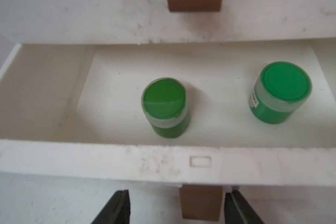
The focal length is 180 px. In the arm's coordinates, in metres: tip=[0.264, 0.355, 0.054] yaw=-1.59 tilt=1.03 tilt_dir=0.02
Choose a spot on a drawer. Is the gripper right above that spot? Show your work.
Drawer: pixel (71, 158)
Spot straight below the gripper: (182, 201)
Offset right in the image ≈ -0.049 m
Offset up in the image ≈ 0.015 m
Image right, in the arm's axes = (cos(yaw), sin(yaw)) = (cos(-1.59), sin(-1.59)) = (-0.019, -1.000)
Image up, in the arm's axes = (-sin(yaw), cos(yaw)) = (1.000, -0.019)
Move = offset right × image right + offset up × image up = -0.049 × (-0.019, -1.000) + 0.015 × (1.000, -0.019) = (0.016, 0.049) m
Goal = tip + move = (0.264, 0.355) + (0.016, 0.049) = (0.280, 0.404) m
Distance to move = √(0.016² + 0.049²) = 0.052 m
Lined up (within 0.02 m)? 0.052 ≥ 0.02, so no
